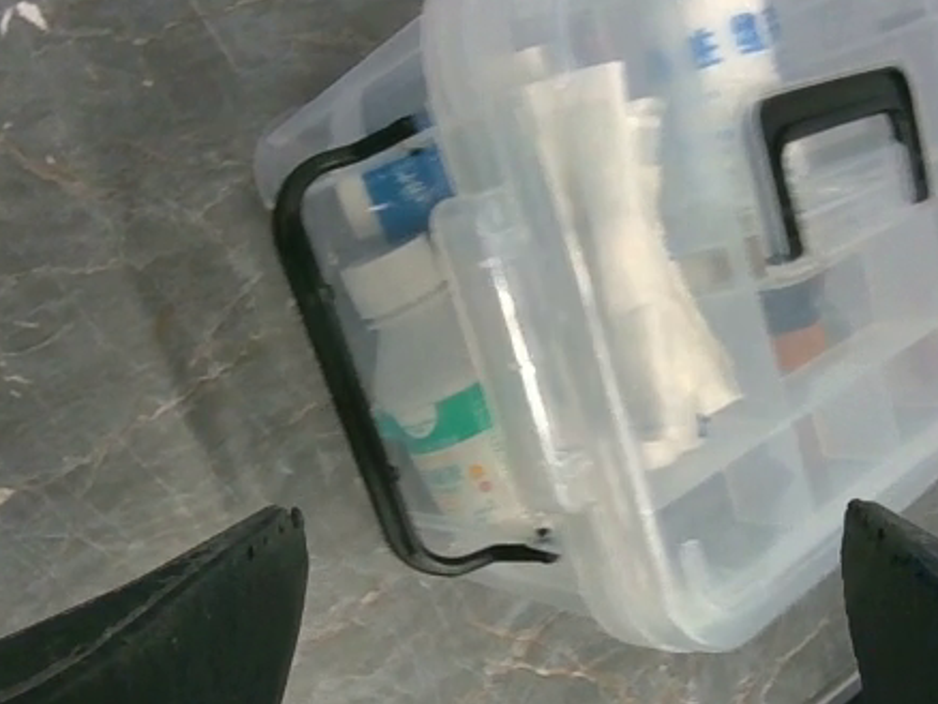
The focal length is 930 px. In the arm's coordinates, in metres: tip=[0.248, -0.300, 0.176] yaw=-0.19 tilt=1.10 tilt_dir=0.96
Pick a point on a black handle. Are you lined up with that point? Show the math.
Black handle: pixel (330, 161)
Going straight down, the gripper lands at: (227, 505)
Offset right in the image ≈ -0.005 m (measured in the arm's xy plane; from this camera angle, the point appears right of the landing spot)
Offset up in the image ≈ 0.083 m
Image right, in the arm's axes = (cos(yaw), sin(yaw)) = (cos(-0.19), sin(-0.19)) = (0.982, -0.189)
Image up, in the arm's axes = (-sin(yaw), cos(yaw)) = (0.189, 0.982)
Move = offset right × image right + offset up × image up = -0.005 × (0.982, -0.189) + 0.083 × (0.189, 0.982) = (0.011, 0.082) m
Target = tip + move = (0.248, -0.300) + (0.011, 0.082) = (0.259, -0.218) m
Length of the move = √(0.011² + 0.082²) = 0.083 m
Lined up (within 0.02 m)? 0.083 ≥ 0.02, so no
